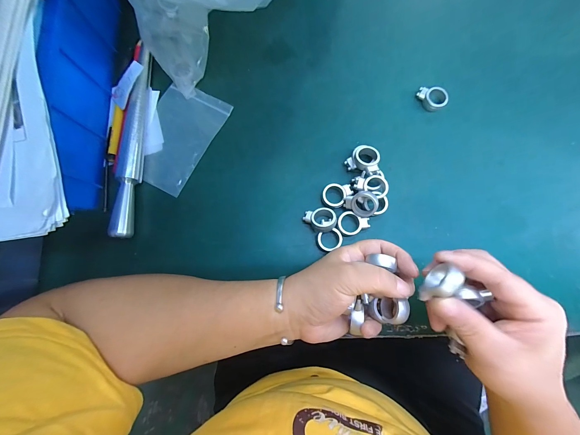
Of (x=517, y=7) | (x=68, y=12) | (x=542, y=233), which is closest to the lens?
(x=68, y=12)

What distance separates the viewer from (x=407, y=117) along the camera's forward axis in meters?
0.290

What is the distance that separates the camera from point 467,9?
314mm

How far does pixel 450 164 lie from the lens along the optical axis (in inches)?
11.04

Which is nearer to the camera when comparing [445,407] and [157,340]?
[157,340]

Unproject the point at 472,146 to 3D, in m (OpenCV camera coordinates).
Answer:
(0.211, -0.083, 0.283)

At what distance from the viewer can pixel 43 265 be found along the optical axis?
259mm

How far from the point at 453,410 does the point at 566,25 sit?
52.2cm

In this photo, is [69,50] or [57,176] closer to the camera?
[57,176]

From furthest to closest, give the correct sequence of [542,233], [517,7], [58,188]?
[517,7] → [542,233] → [58,188]

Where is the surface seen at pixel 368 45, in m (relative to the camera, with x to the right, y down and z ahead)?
(0.098, -0.213, 0.303)

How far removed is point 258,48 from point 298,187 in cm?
18.0

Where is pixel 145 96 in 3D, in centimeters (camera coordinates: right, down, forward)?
(-16.3, -13.8, 27.7)

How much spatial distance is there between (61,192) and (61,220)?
2.0 centimetres

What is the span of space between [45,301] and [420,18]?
486mm

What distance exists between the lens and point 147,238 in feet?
0.883

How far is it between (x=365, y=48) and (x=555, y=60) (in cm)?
24.1

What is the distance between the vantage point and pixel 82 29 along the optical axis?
241 millimetres

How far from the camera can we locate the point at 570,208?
27.7 centimetres

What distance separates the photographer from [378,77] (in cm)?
29.7

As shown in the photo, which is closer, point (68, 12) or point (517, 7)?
point (68, 12)

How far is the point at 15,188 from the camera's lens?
0.171 m

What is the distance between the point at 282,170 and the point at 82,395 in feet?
0.771
